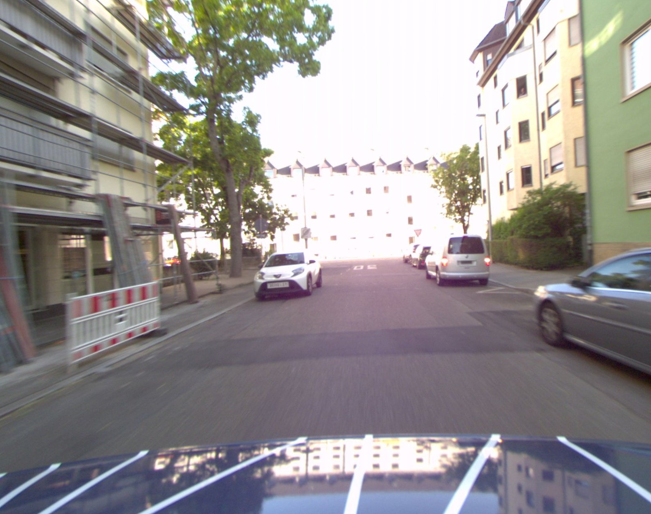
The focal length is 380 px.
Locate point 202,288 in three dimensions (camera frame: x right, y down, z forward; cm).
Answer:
(-509, 133, 1680)

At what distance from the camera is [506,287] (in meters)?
12.3

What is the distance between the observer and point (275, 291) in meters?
11.5

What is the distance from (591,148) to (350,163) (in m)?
42.5

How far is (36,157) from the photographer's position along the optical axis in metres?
8.95

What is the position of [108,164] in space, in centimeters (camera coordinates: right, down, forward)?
(-659, -290, 1247)

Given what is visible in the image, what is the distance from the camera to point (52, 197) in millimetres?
8906

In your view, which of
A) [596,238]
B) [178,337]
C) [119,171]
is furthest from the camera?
[119,171]

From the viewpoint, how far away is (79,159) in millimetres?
10088

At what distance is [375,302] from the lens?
10392mm

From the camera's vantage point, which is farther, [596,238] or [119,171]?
[119,171]

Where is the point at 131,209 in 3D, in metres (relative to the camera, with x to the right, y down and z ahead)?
(-5.67, -1.45, 11.99)

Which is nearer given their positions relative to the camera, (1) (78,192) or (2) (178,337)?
(2) (178,337)

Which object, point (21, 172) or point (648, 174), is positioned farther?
point (21, 172)

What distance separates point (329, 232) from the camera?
51887 millimetres

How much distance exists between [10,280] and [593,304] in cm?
855

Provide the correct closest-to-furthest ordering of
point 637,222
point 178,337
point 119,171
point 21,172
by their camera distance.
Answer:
point 178,337 → point 637,222 → point 21,172 → point 119,171

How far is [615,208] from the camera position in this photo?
9728mm

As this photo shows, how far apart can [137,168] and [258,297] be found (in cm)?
645

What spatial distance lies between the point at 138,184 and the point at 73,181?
3414 millimetres

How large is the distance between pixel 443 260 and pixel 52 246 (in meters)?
10.9

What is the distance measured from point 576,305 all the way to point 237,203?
12856mm

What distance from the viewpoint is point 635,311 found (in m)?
3.37
